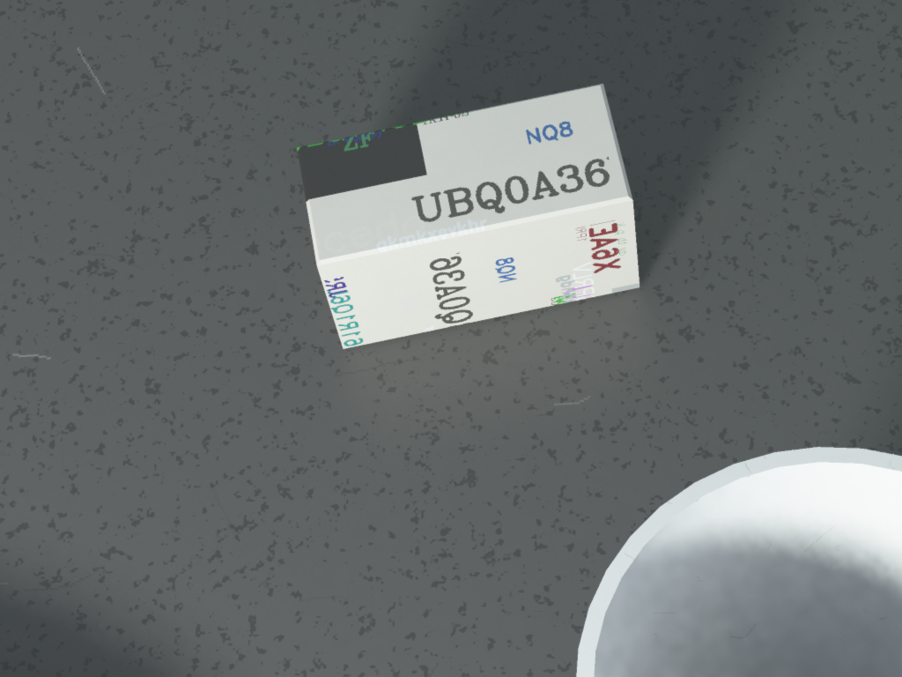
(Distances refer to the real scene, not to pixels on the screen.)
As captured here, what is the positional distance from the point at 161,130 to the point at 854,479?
228 millimetres

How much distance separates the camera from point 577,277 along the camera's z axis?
0.526 metres

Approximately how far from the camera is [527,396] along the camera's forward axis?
0.525m

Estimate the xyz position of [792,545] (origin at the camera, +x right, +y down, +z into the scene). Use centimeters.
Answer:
(6.4, 3.9, 43.1)

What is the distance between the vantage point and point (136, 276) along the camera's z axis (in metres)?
0.553

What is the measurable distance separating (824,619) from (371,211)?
0.135 meters

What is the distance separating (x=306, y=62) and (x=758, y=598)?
7.98 inches

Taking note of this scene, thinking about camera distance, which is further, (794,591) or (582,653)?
(794,591)

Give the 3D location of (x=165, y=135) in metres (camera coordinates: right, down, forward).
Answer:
(-0.071, -0.050, 0.571)

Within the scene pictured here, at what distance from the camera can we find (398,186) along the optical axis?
509mm

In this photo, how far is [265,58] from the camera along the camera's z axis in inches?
22.81

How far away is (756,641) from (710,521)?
50 millimetres

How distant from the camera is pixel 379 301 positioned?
52.0 cm

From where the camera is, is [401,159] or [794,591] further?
[401,159]

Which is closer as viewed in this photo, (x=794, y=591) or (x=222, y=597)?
(x=794, y=591)

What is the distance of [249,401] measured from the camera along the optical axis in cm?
53.3

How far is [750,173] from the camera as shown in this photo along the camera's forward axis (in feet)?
1.796
